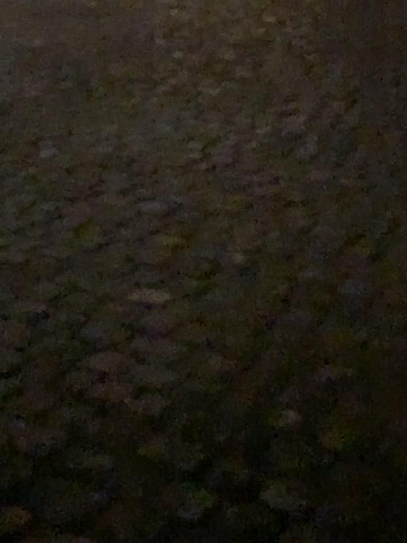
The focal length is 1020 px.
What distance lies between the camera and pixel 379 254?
3.41m

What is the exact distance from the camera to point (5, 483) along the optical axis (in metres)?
2.30

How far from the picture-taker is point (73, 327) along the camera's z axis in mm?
3000

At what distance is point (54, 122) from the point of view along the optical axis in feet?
16.2

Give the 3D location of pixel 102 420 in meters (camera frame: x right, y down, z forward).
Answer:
(-0.25, 0.36, 2.53)

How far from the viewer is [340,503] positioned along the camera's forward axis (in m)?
2.17

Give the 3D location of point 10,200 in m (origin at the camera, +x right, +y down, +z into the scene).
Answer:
(-0.76, -0.28, 3.98)

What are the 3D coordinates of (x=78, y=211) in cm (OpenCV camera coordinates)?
(-48, -23, 386)

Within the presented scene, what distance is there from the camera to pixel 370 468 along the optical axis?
7.52 feet

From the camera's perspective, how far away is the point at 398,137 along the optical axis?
15.2ft

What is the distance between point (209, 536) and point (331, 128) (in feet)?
9.83

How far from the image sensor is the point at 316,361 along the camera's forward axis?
278 centimetres

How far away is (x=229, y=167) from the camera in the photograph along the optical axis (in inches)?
169
